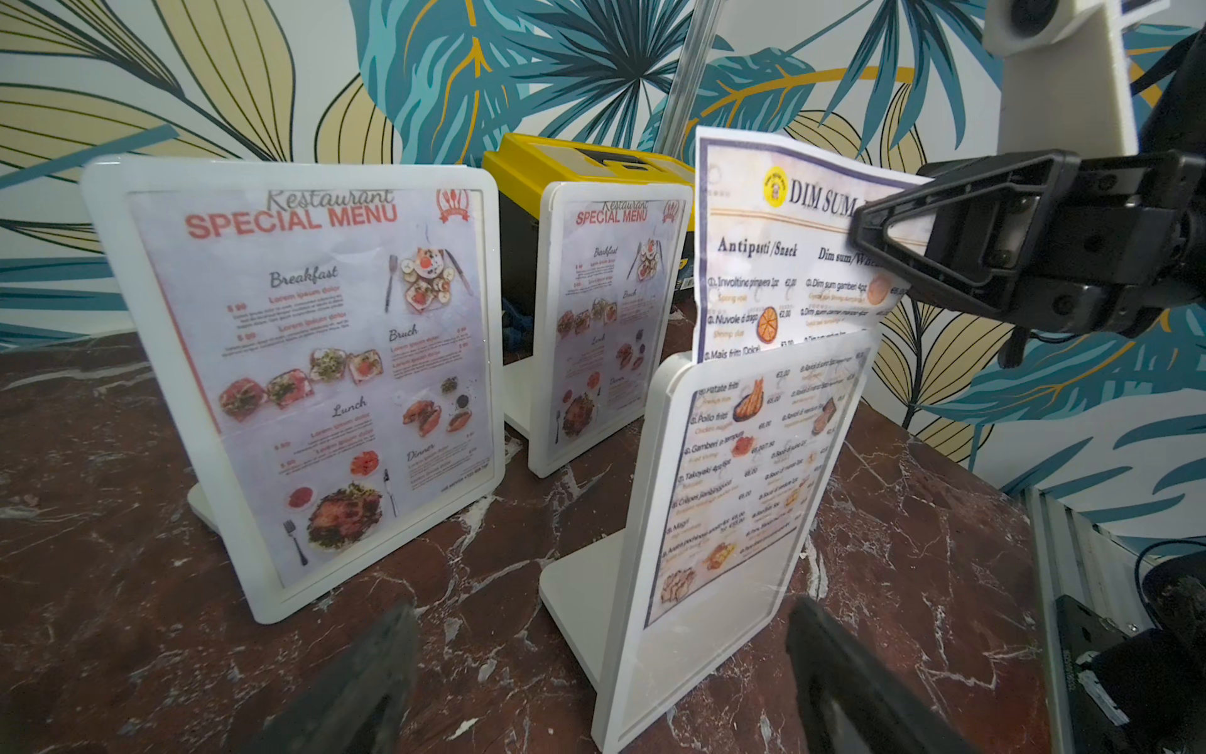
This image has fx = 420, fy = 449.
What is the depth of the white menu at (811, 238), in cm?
16.2
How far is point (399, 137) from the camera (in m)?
0.472
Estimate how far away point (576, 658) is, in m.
0.263
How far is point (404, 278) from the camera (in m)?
0.231
